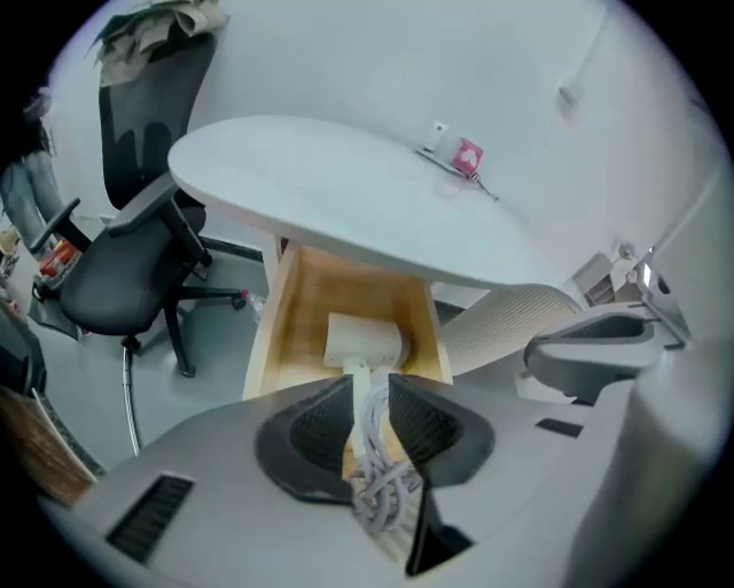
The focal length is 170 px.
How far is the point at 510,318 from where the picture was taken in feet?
1.70

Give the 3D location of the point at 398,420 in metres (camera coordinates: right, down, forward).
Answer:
(0.020, 0.083, 0.096)

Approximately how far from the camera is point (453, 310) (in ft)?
3.80

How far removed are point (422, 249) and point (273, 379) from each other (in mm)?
208

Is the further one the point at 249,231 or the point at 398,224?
the point at 249,231

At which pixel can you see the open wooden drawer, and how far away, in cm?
(299, 334), 25.5 cm

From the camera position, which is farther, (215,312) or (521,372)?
(521,372)

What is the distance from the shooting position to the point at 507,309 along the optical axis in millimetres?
523

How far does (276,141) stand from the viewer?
119 millimetres

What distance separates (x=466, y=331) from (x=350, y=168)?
77.0cm

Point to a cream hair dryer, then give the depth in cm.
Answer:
(365, 339), 21.2 cm

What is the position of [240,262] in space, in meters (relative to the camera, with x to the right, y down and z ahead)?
(-0.725, -0.169, 0.845)

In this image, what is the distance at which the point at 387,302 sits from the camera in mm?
330

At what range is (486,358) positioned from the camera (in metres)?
0.65

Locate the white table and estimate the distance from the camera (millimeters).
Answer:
(343,185), 90 millimeters

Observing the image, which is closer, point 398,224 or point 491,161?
point 398,224

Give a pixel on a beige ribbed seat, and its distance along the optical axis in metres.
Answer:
(505,317), 0.534 metres

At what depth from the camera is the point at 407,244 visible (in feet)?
0.23

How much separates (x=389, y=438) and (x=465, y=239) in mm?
268

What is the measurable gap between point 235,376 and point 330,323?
2.275 feet

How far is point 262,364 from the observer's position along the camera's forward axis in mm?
135
